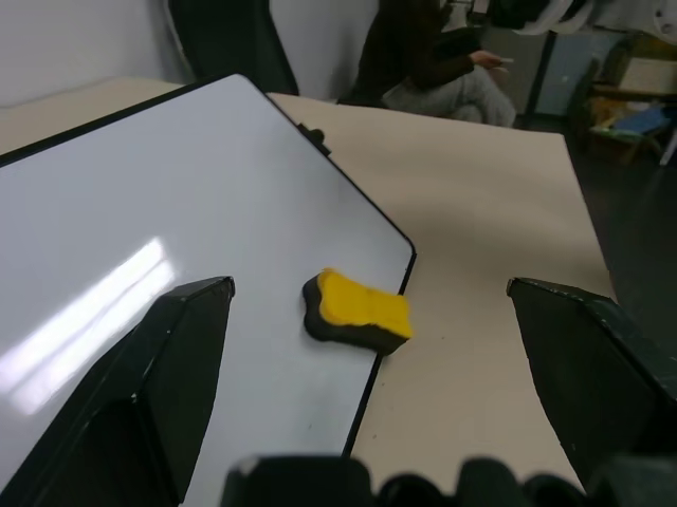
pixel (256, 437) to the yellow block at (358, 310) straight line: 3.4 in
pixel (346, 307) depth from viewpoint: 8.9 in
measured depth of the yellow block at (358, 310): 9.0 in
pixel (506, 19) camera range: 10.1 in
depth at pixel (271, 438): 6.9 in
pixel (213, 380) range from camera: 3.5 in
more distant of pixel (256, 437) / pixel (553, 327): Pixel (256, 437)
